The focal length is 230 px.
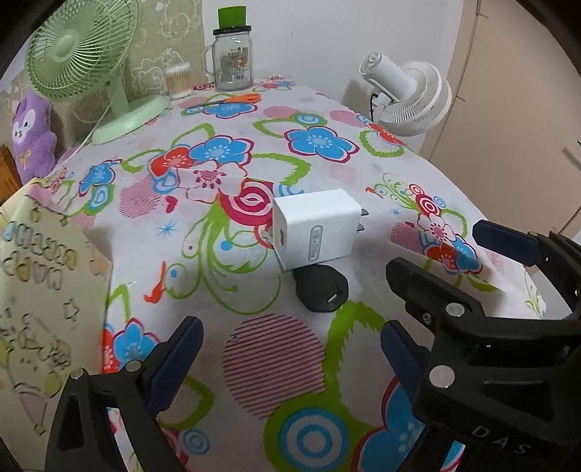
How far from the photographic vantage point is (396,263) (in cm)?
9.6

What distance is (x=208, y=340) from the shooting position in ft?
0.37

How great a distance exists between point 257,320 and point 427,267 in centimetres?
12.3

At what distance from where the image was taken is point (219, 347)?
0.11 m

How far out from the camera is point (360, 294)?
13.3 cm

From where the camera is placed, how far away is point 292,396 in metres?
0.10

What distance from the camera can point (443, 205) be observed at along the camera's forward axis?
19.1 centimetres

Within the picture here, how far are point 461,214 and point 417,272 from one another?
0.17 m

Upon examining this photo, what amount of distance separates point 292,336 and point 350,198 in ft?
0.28

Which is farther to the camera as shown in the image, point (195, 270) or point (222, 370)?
point (195, 270)

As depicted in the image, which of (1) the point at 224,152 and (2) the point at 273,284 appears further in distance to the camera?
(1) the point at 224,152

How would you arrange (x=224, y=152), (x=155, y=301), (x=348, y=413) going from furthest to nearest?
(x=224, y=152) > (x=155, y=301) > (x=348, y=413)

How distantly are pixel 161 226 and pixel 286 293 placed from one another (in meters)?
0.11

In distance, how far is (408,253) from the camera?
15.2 cm

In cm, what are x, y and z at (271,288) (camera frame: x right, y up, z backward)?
(-1.2, -3.1, -13.4)

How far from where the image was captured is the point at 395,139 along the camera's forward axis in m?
0.27

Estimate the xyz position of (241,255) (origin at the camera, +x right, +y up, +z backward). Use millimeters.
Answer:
(-32, -12, -147)

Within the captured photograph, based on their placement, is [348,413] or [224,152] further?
[224,152]

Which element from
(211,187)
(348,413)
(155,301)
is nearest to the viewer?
(348,413)

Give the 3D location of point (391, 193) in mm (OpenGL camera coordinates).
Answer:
(93, 41, -194)

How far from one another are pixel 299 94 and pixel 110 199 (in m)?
0.34

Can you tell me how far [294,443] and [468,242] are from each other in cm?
21.0

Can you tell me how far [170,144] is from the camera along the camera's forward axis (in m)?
0.24
